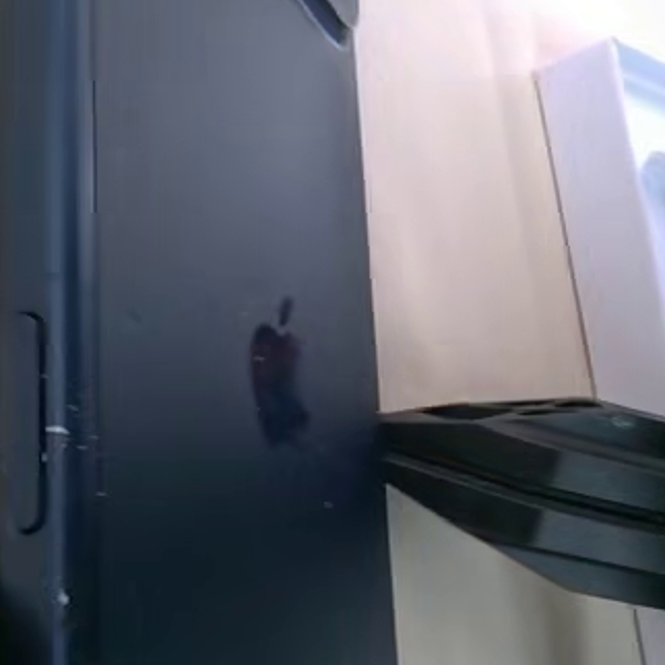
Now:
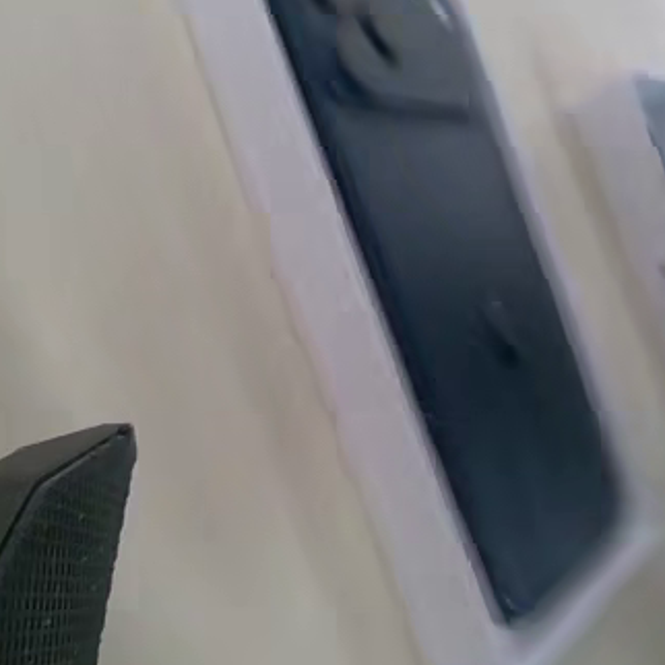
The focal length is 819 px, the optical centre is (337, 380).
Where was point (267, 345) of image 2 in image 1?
hidden
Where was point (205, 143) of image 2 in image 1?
[545, 240]
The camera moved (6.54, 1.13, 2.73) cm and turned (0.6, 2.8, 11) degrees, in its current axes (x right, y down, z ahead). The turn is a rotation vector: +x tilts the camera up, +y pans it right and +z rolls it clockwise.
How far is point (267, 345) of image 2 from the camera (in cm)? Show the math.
In image 1: hidden, so can't triangulate
Estimated depth ~ 18.1 cm
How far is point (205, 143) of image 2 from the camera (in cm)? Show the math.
In image 1: (545, 240)
Lens distortion: small
Without the rotation = (545, 240) rotated by (-0.6, -2.8, -11) degrees = (474, 217)
Parallax in x = 474 - 205 = 269 px
Pixels from centre = 474 - 337 = 137 px
Depth = (focal length * move right - pixels from centre * move ahead) / parallax = (819 * 6.54 - 137 * 2.73) / 269 = (5356.26 - 374.01) / 269 = 4982.25 / 269 = 18.5 cm
